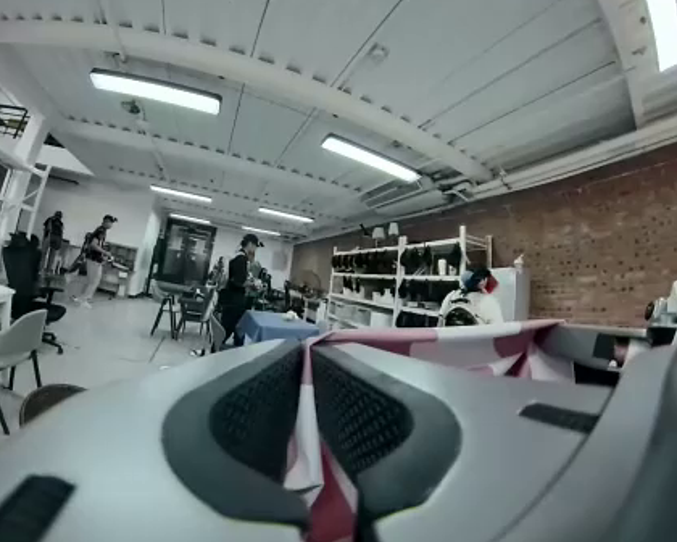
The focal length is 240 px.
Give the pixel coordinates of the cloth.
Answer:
(307, 455)

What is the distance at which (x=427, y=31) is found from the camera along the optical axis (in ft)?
3.593

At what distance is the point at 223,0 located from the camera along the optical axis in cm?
81.6

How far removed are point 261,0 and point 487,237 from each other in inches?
132.35

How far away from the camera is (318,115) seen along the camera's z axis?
2106mm

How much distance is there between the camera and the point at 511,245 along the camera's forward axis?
273.7 centimetres

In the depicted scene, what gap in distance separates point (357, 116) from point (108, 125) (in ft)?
11.069

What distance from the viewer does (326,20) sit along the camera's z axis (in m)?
1.051

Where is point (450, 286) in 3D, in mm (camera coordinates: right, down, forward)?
(1283, 202, 2770)

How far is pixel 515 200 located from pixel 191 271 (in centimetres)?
561.3

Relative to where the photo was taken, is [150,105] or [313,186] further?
[313,186]

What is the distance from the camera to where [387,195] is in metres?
3.600

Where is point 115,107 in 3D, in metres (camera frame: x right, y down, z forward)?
(-2.617, -1.833, 1.696)

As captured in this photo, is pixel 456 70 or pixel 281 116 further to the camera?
pixel 281 116

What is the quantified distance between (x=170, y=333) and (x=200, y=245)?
6.480 feet

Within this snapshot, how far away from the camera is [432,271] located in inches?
125.67

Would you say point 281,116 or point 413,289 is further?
point 413,289

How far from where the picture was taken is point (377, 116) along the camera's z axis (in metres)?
1.948
